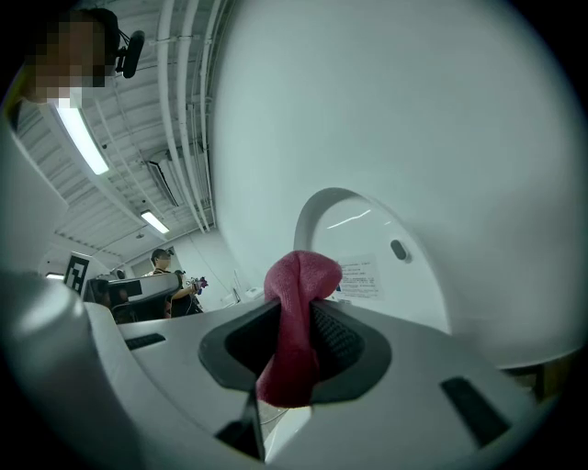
The additional distance from the camera to the lid at (367, 230), beyond the cloth at (299, 287), is 0.17 metres.
From where the picture was taken, the spot at (186, 182) is about 1.90 metres away.
From the look of it, the spot at (295, 260) is 0.12 metres from the camera.
In this image, the depth of the spot at (286, 266) is roughly 0.11 metres.
